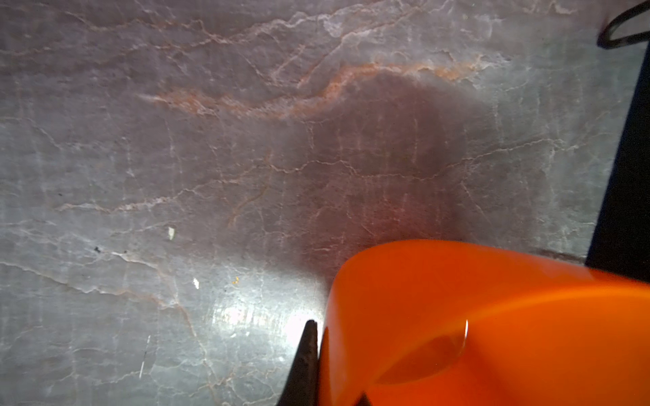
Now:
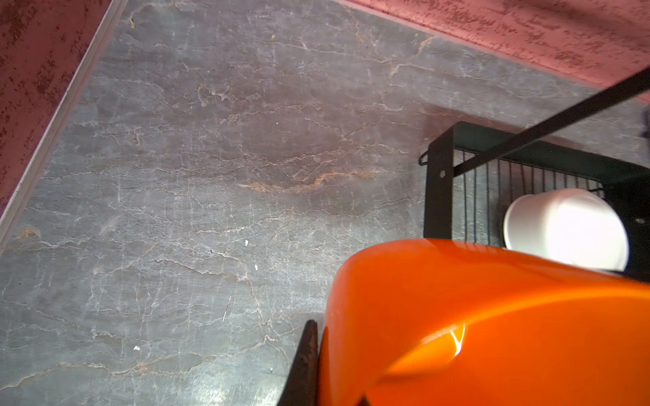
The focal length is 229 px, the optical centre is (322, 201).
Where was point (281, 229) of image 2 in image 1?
[246, 206]
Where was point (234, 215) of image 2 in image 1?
[137, 171]
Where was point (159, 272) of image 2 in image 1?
[0, 288]
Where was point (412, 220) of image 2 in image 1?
[549, 191]
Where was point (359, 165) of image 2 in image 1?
[440, 48]
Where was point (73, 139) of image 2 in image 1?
out of view
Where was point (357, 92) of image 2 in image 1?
out of view
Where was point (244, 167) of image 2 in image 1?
[148, 47]
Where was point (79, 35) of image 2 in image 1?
out of view
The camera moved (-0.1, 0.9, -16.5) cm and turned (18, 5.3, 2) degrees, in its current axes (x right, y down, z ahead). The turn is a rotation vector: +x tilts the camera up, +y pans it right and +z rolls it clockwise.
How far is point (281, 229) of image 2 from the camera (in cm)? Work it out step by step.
In image 1: (246, 206)
Lens distortion: small
Corrected for the turn = (246, 206) rotated by (-18, -5.3, -2) degrees = (217, 286)
Parallax in x = 217 - 281 = -64 px
Pixels from centre = 217 - 322 = -105 px
Depth = (focal length · move right - pixels from centre · move ahead) / parallax = (229 · (-0.1) - (-105) · (-16.5)) / (-64) = (-22.9 - 1732.5) / (-64) = -1755.4 / (-64) = 27.4 cm
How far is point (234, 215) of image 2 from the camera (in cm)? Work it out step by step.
In image 1: (137, 171)
Lens distortion: small
Corrected for the turn = (137, 171) rotated by (-18, -5.3, -2) degrees = (96, 252)
Parallax in x = 96 - 234 = -138 px
Pixels from centre = 96 - 322 = -226 px
Depth = (focal length · move right - pixels from centre · move ahead) / parallax = (229 · (-0.1) - (-226) · (-16.5)) / (-138) = (-22.9 - 3729) / (-138) = -3751.9 / (-138) = 27.2 cm
